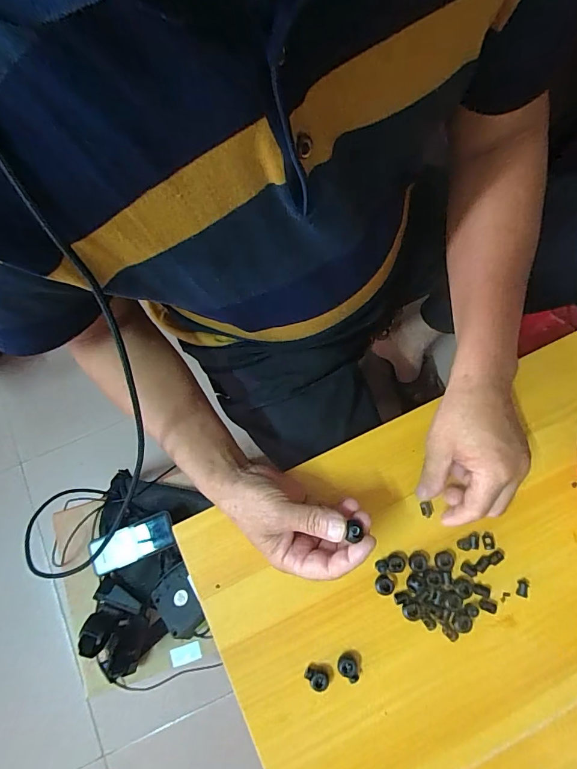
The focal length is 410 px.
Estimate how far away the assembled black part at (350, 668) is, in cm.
37.0
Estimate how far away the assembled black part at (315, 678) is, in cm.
36.7
